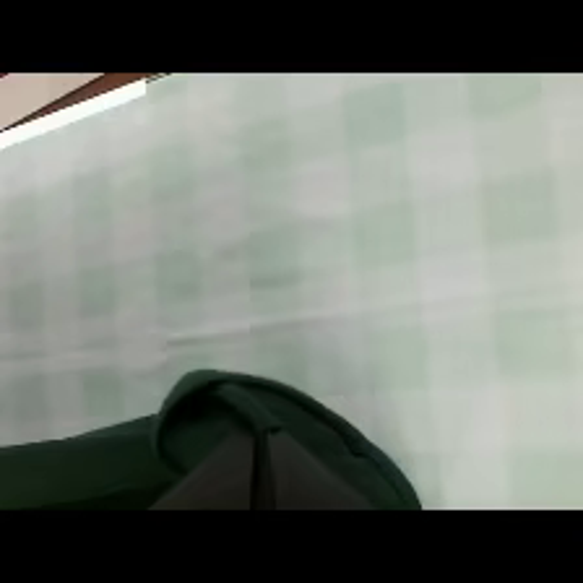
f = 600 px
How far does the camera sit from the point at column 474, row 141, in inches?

I'd say 14.2 in.

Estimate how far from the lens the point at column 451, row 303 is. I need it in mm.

362 mm from the camera.

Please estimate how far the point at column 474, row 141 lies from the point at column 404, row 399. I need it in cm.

I'd say 16.2 cm.

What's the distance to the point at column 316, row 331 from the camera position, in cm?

The depth is 39.8 cm.

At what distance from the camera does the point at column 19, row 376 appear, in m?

It's roughly 0.510 m from the lens.

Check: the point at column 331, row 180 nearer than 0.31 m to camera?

no

